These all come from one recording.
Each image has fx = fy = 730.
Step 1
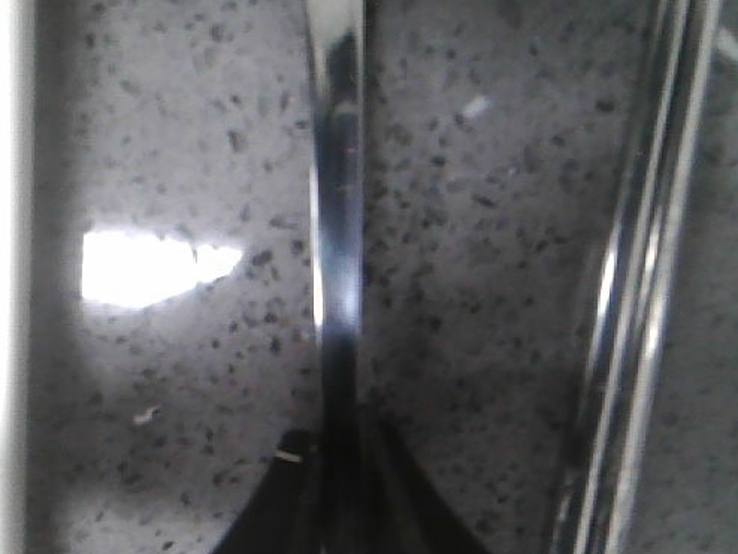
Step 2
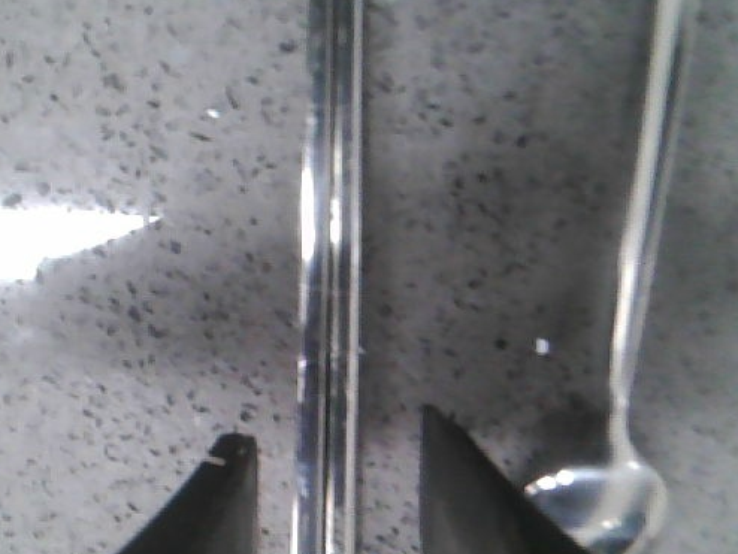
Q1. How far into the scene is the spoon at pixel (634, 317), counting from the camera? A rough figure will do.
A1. Approximately 6 in.

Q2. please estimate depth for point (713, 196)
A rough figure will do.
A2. Approximately 6 in.

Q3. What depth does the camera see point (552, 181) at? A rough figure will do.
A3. Approximately 6 in.

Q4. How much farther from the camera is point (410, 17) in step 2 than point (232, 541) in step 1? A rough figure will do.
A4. 2 in.

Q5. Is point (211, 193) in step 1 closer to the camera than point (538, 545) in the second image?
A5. No.

